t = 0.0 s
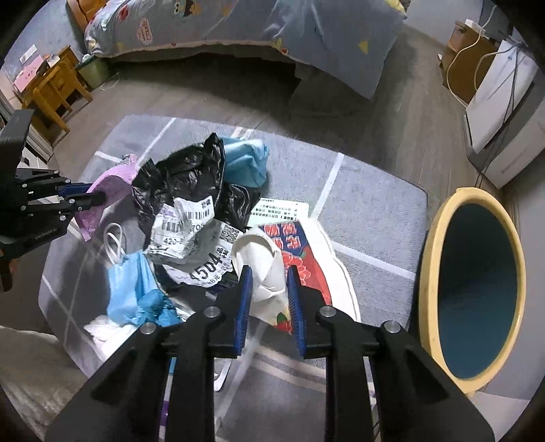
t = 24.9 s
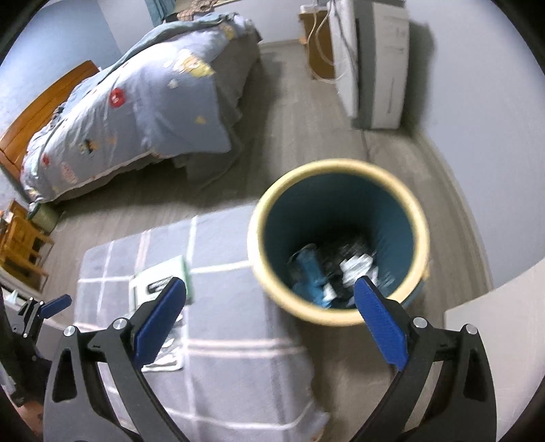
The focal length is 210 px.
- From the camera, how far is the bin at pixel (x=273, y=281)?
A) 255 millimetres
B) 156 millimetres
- A) 255 millimetres
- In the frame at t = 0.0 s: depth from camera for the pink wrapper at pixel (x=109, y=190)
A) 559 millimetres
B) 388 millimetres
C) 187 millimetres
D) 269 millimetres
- C) 187 millimetres
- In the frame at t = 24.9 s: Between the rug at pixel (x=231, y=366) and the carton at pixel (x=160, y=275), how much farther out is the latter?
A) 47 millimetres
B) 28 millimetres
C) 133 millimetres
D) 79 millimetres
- D) 79 millimetres
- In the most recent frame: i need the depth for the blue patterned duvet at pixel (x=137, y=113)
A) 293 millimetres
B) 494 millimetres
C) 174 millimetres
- B) 494 millimetres
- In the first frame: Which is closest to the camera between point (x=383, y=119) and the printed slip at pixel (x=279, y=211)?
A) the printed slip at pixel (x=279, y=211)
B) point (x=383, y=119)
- A) the printed slip at pixel (x=279, y=211)
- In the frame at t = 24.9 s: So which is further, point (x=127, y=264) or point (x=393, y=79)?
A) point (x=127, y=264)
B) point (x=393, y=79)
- B) point (x=393, y=79)
